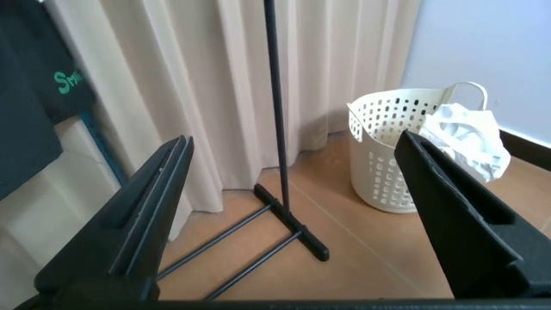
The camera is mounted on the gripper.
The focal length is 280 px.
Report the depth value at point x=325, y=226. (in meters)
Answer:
Approx. 1.029 meters.
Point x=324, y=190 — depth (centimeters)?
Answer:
Approx. 116.3 centimeters.
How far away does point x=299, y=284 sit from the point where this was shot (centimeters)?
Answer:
Approx. 87.3 centimeters.
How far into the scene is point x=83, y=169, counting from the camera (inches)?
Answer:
Approx. 28.1 inches.
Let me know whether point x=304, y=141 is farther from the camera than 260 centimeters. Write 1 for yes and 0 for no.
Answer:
0
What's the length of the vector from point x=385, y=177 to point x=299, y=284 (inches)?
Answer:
Approx. 17.2 inches.
